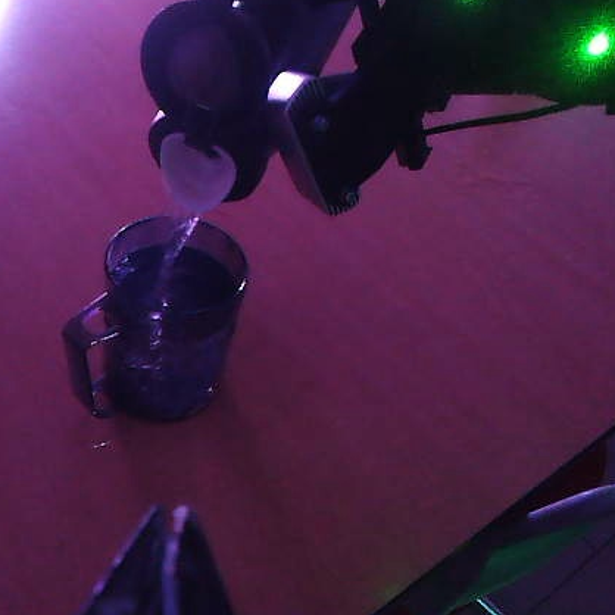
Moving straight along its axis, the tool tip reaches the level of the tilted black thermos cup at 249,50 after 23.5 cm.
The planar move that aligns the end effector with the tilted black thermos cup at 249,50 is 1.4 cm to the right and 2.0 cm up.
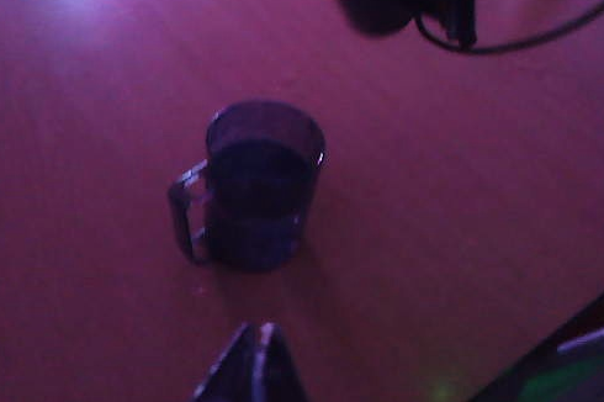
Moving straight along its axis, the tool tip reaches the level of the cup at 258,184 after 21.5 cm.
